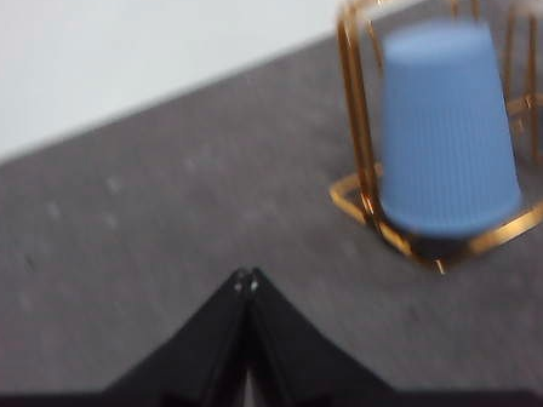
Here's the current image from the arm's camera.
**Question:** How much is the distance from the surface at <439, 355> to the rack near <359, 67>? In centimetres, please. Roughly is fine. Leave out the unit.
**Answer:** 18

**Question:** What distance separates the rack near <359, 67> from the camera? In centimetres, please. Roughly is fine. Leave out the unit.
**Answer:** 35

**Question:** Give me the direct distance from the surface at <169, 33> to the surface at <249, 211>. In centimetres, please. Roughly is fine. Leave out the unit.
**Answer:** 36

**Question:** Distance between the surface at <506, 10> and the surface at <166, 72> please
In centimetres, please. Roughly is fine. Leave out the unit.
**Answer:** 45

**Question:** What's the 3D distance the surface at <416, 224> to the surface at <154, 348>? In centimetres, please. Roughly is fine. Leave out the unit.
**Answer:** 19

**Question:** From where this photo was taken, how far away is the surface at <169, 33>? In centimetres, please. Roughly is fine. Leave out the unit.
**Answer:** 72

